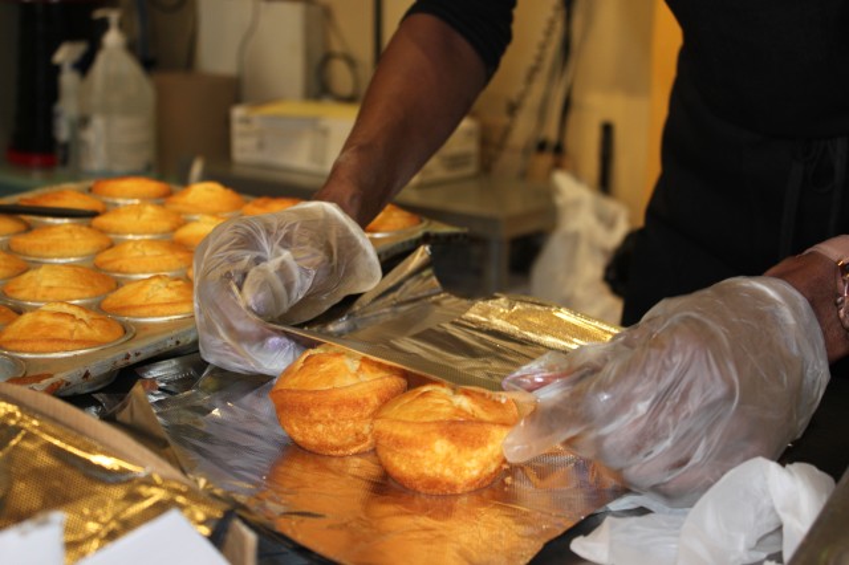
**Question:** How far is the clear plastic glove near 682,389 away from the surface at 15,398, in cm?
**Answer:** About 43.3 centimetres.

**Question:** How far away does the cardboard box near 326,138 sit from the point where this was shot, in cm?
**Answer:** About 177.9 centimetres.

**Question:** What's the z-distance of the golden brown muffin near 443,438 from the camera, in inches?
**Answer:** About 39.6 inches.

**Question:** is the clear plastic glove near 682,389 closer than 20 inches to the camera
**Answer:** No.

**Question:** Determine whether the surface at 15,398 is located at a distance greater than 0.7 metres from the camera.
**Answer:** Yes.

